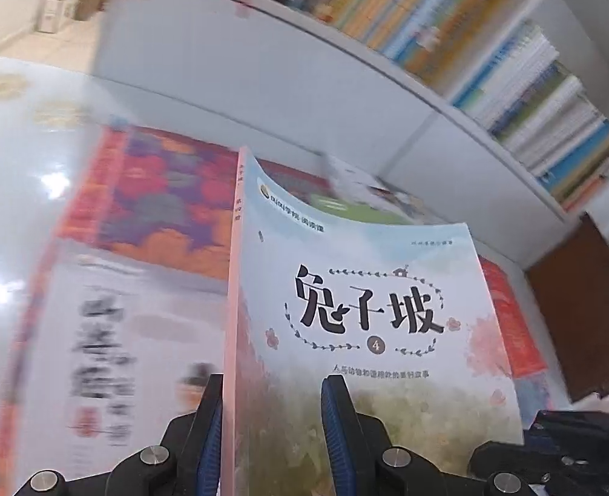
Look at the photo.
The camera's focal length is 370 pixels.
Am I right that the spot at x=497, y=14 is closer to the camera than the spot at x=525, y=74, or not?
Yep.

Depth of the spot at x=327, y=180 from the viewer (m)? Leave out the unit.
0.536

How far back from the lens is the spot at x=357, y=51 (m)? Leave out the unit.
0.465

What's the z-distance of the spot at x=47, y=219 from the camera (m)? Leave out the unit.
0.264

Depth estimate for the spot at x=233, y=97, please. Give it in m. Leave out the unit.
0.500

What distance separates the spot at x=152, y=63 from the spot at x=497, y=14 (m)? Leave out the unit.
0.517

Report the depth value at the spot at x=152, y=63. Give it in m. Leave out the unit.
0.439

